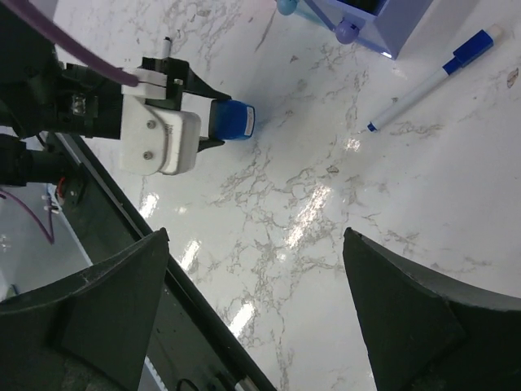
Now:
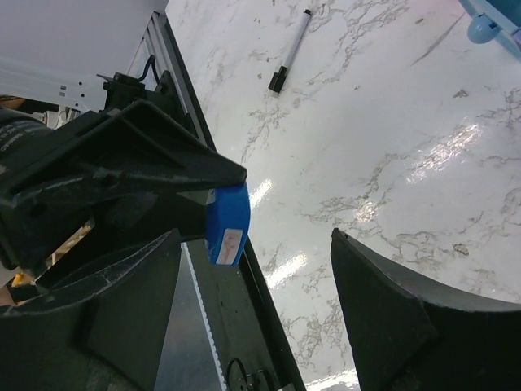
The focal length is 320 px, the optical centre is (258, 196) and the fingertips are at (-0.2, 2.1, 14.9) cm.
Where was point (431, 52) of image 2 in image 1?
[265, 38]
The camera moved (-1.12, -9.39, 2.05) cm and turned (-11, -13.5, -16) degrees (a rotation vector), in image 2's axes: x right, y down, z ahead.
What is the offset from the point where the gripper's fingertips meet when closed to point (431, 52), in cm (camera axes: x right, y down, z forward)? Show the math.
Match in image 1: (265, 38)
Lens distortion: small
Without the rotation = (265, 38) rotated by (11, 13.5, 16) degrees = (410, -37)
Disparity in y = -37 − 52 = -89 px
Pixels from centre = -37 − 196 = -233 px
Depth = (focal length × move down − pixels from centre × move ahead) / disparity = (320 × (-9.39) − (-233) × 2.05) / (-89) = (-3004.8 − (-477.65)) / (-89) = -2527.15 / (-89) = 28.4 cm
Right of the camera ≈ 15.6 cm
Down from the camera ≈ -12.9 cm
Offset = (right, down, depth) − fingertips = (15.6, -12.9, 28.4) − (-0.2, 2.1, 14.9) = (15.8, -15.0, 13.5) cm
Between the fingers? no
